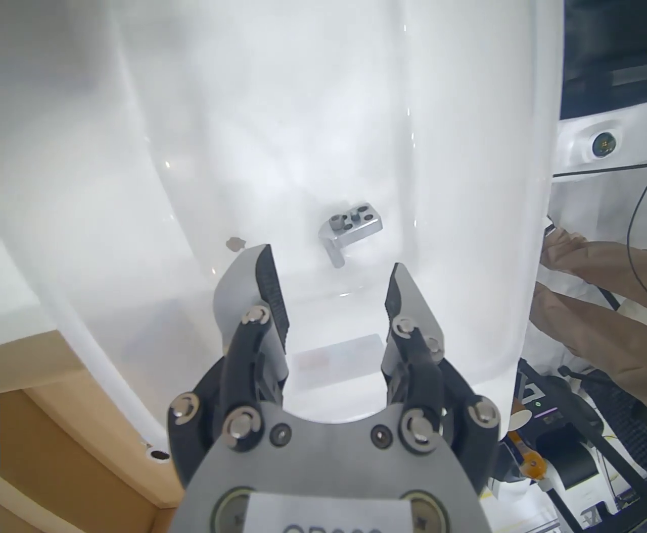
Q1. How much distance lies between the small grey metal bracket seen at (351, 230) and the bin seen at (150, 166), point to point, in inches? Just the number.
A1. 5.3

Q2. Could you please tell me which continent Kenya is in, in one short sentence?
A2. Kenya is in Africa.

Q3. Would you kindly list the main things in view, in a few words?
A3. Gripper, white container, grey metal part, cardboard box, person's legs, cables

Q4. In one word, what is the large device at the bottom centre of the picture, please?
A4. Gripper

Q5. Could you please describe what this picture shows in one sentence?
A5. A two-fingered robotic gripper is held over a white plastic container with a small grey metal part lying inside it.

